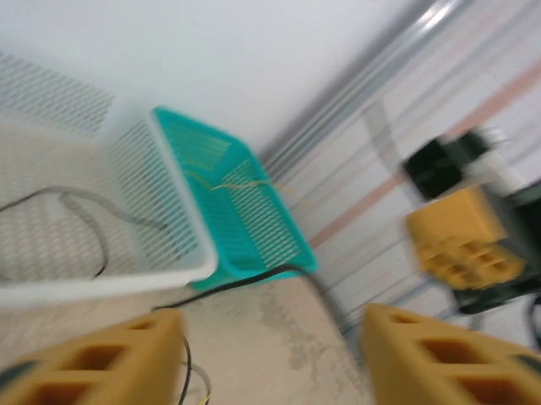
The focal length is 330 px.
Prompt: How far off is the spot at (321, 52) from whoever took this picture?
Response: 79.2 cm

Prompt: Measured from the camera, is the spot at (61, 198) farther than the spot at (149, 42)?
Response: nope

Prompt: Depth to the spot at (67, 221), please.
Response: 41.7 cm

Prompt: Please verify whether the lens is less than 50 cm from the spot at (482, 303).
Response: yep

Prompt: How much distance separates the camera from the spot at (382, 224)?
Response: 78.5 cm

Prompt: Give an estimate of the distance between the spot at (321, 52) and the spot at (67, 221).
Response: 66.1 cm

